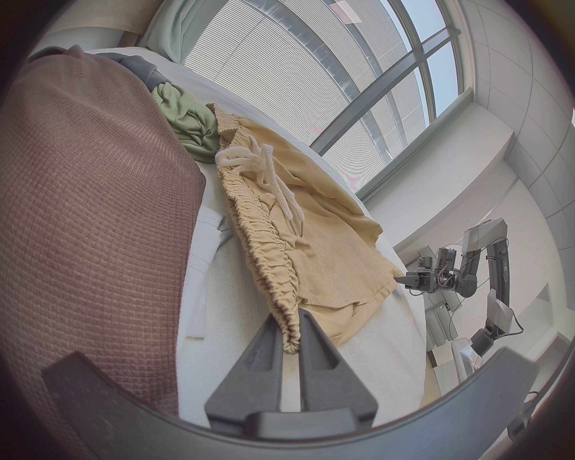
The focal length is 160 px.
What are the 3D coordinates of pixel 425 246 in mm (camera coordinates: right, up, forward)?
(1959, -232, 1739)

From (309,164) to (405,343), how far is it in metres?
0.371

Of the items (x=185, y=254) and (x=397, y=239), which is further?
(x=397, y=239)

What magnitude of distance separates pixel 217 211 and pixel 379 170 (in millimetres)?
2265

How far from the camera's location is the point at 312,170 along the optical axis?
20.6cm

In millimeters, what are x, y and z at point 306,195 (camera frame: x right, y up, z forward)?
(28, 54, 230)

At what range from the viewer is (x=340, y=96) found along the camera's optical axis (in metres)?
1.053

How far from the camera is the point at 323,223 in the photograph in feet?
0.784

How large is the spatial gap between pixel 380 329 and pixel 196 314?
0.779 feet

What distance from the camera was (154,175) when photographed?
6.7cm

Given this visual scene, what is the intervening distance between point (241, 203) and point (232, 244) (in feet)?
0.110

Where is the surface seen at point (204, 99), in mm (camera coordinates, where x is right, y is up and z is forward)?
(-187, 293, 256)

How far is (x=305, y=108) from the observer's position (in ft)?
3.523

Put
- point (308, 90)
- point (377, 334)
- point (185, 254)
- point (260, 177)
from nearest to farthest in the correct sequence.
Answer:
point (185, 254) → point (260, 177) → point (377, 334) → point (308, 90)

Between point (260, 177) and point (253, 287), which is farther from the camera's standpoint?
point (260, 177)

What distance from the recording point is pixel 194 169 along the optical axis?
11.2 cm

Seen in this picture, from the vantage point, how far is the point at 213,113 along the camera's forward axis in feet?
0.509

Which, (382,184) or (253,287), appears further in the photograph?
(382,184)

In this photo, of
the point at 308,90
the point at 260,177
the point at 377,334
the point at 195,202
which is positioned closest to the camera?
the point at 195,202

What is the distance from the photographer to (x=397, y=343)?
189 mm

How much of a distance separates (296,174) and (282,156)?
0.030 m

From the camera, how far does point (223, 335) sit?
0.068 metres

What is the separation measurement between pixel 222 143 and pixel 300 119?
4.401 feet
